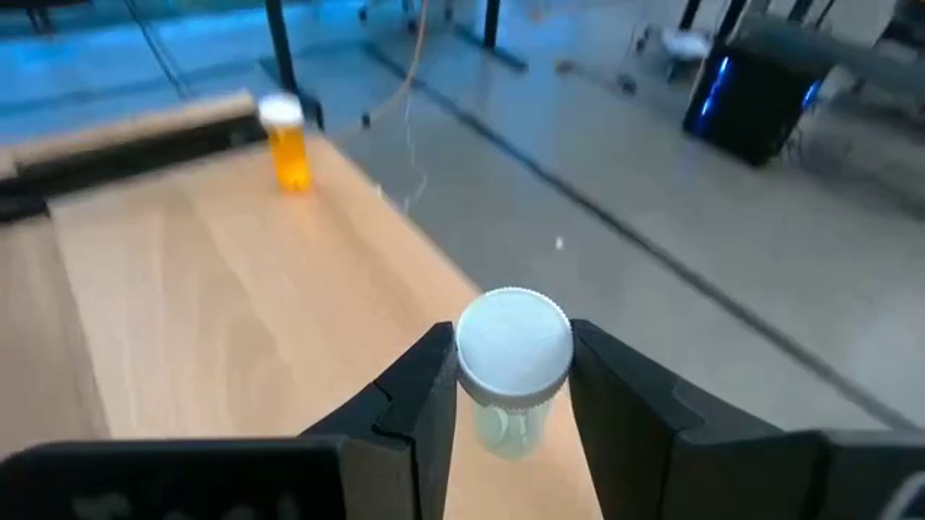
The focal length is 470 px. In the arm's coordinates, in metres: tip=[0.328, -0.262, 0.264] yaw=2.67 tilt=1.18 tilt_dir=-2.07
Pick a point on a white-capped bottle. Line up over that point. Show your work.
White-capped bottle: pixel (512, 361)
Where the gripper would land: (517, 341)
Gap right in the image ≈ -0.003 m
Gap up in the image ≈ -0.010 m
Image right, in the arm's axes = (cos(yaw), sin(yaw)) = (cos(2.67), sin(2.67)) = (-0.891, 0.454)
Image up, in the arm's axes = (-sin(yaw), cos(yaw)) = (-0.454, -0.891)
Move = gap right × image right + gap up × image up = -0.003 × (-0.891, 0.454) + (-0.010) × (-0.454, -0.891) = (0.007, 0.008) m
Goal = tip + move = (0.328, -0.262) + (0.007, 0.008) = (0.335, -0.254) m
Distance to move = √(0.007² + 0.008²) = 0.011 m
Lined up before the move (within 0.02 m)? 0.011 < 0.02, so yes
